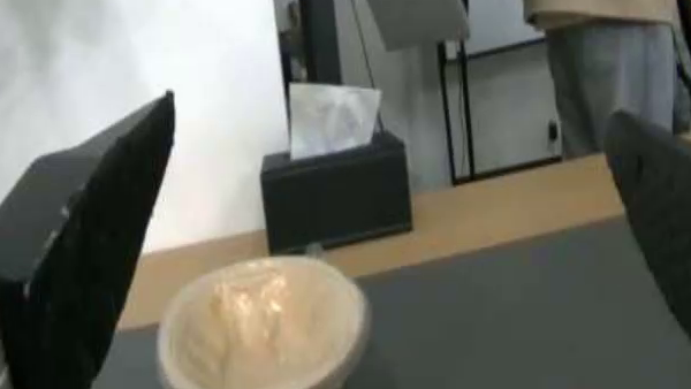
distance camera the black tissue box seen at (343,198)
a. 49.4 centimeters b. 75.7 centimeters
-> b
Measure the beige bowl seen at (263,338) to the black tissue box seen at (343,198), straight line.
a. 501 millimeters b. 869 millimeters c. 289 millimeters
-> c
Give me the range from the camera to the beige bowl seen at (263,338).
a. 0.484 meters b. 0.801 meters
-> a
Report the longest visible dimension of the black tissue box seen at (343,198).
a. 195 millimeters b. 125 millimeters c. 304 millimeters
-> a
